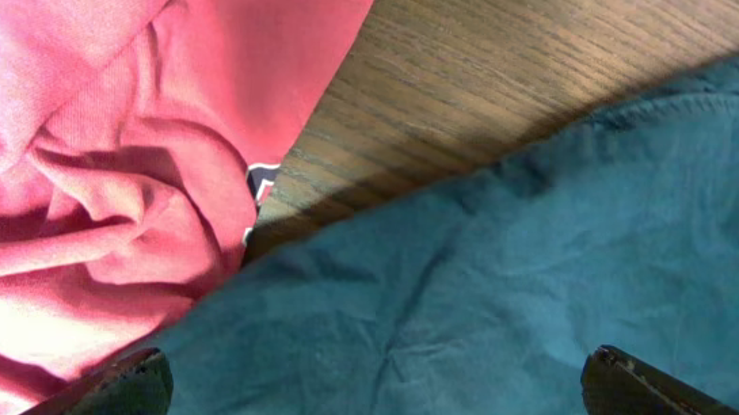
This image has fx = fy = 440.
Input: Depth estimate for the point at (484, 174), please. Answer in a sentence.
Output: From the lens, the point at (484, 174) is about 222 millimeters away.
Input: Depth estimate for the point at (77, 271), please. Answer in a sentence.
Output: From the lens, the point at (77, 271) is about 161 millimeters away.
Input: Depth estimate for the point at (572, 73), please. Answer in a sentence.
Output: From the lens, the point at (572, 73) is about 224 millimeters away.
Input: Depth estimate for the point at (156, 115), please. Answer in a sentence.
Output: From the lens, the point at (156, 115) is about 170 millimeters away.
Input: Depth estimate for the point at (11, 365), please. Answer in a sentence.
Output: From the lens, the point at (11, 365) is about 160 millimeters away.
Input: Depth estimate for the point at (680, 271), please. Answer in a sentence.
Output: From the lens, the point at (680, 271) is about 255 millimeters away.
